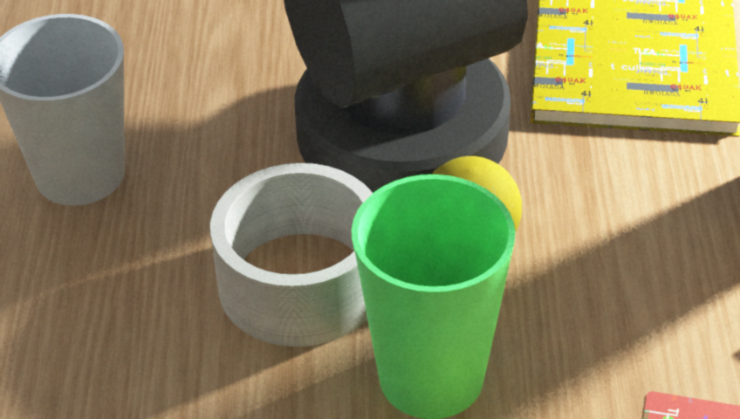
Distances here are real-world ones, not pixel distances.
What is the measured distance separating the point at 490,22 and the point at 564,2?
184 mm

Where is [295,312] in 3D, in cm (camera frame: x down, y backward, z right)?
(5.4, -80.1, -3.9)

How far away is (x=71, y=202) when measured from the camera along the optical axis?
35.33 inches

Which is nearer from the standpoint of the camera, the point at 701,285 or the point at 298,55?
the point at 701,285

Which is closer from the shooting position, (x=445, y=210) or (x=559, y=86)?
(x=445, y=210)

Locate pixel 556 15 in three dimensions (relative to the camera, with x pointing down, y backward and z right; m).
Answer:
(-0.126, -0.999, 0.121)

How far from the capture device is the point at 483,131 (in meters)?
0.89

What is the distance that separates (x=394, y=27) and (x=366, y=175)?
0.333 feet

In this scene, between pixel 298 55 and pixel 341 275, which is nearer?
pixel 341 275

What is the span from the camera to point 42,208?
0.90m

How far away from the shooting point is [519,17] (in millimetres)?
844

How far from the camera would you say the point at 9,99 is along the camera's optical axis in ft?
2.75

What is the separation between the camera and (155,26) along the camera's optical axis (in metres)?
1.02

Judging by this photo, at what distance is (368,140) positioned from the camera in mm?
882

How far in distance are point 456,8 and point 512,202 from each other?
0.11 meters

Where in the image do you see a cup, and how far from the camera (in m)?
(70, 126), 0.846 m

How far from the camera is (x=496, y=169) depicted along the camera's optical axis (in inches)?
32.95

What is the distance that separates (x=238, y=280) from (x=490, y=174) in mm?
148
